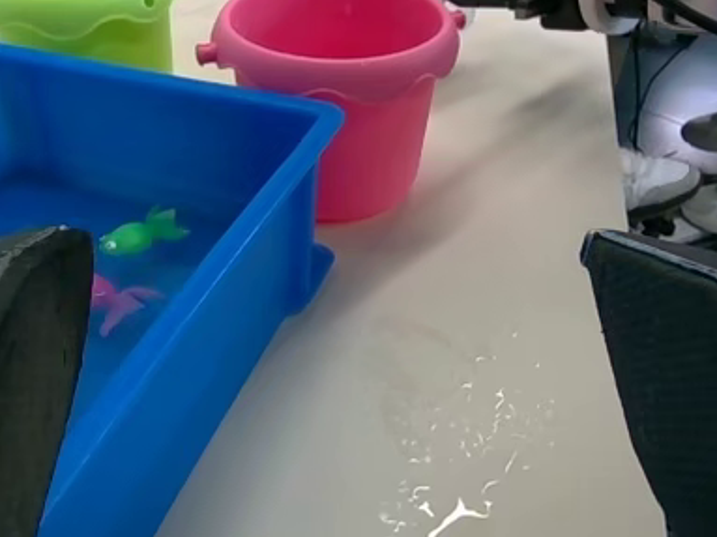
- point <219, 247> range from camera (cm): 22.4
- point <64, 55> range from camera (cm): 32.6
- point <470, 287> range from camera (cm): 33.6
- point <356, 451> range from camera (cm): 26.1
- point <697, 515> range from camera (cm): 7.7
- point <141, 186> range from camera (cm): 34.3
